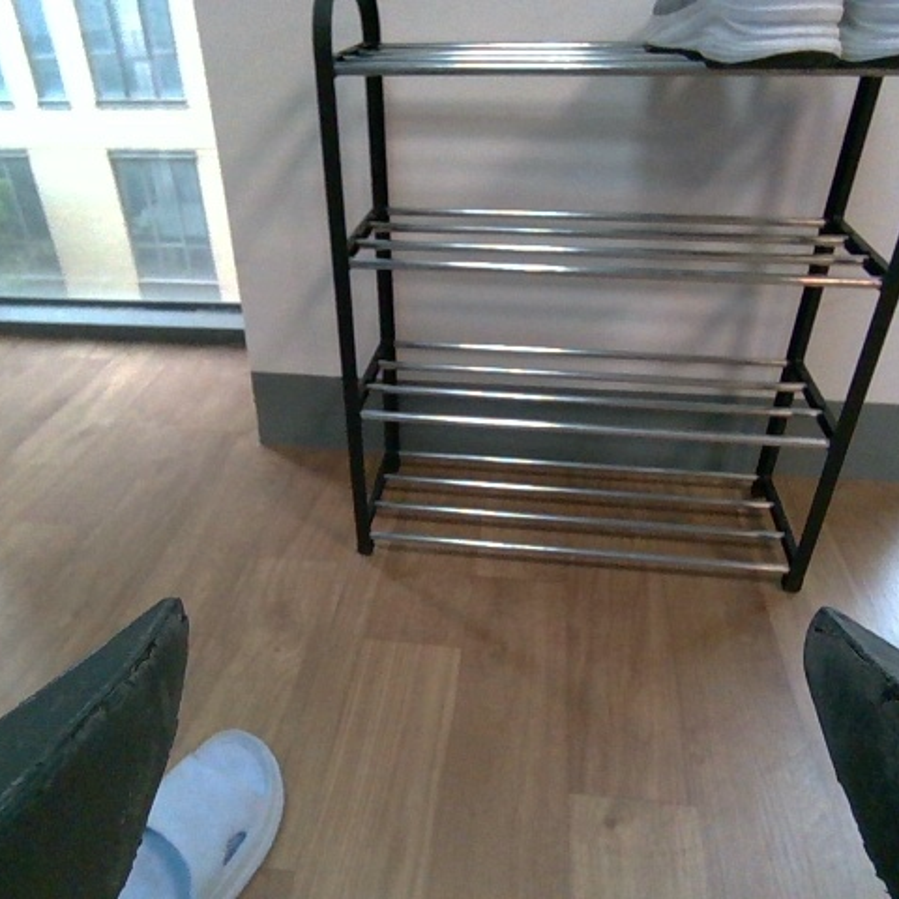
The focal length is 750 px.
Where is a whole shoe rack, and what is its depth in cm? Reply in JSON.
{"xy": [429, 497], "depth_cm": 99.0}
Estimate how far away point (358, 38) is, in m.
0.70
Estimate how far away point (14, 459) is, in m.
1.08
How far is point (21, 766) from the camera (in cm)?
6.7
